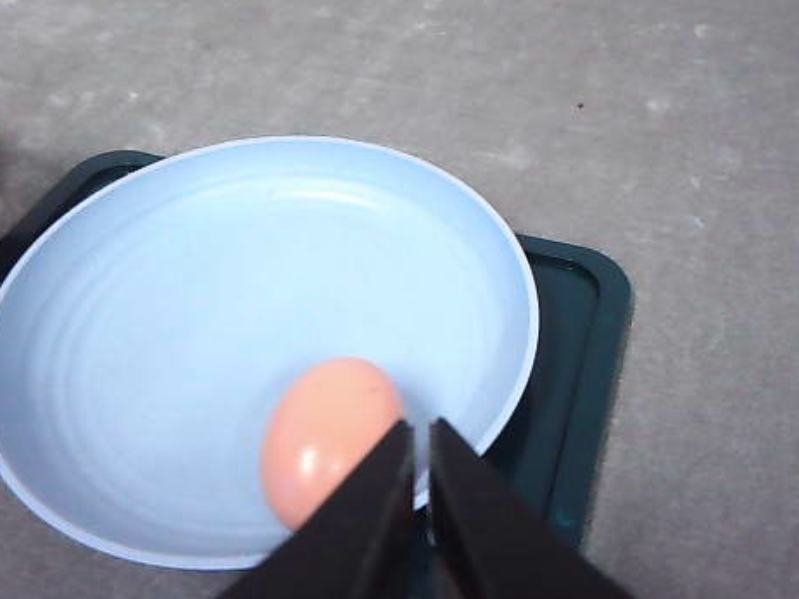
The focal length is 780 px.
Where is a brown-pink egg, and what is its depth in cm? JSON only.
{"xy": [327, 441], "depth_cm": 23.1}
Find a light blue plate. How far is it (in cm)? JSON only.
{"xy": [182, 328], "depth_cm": 31.2}
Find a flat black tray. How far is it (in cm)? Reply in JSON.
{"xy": [575, 363], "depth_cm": 29.9}
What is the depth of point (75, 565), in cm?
25.4
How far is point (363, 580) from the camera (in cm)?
7.6
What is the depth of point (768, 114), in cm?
41.1
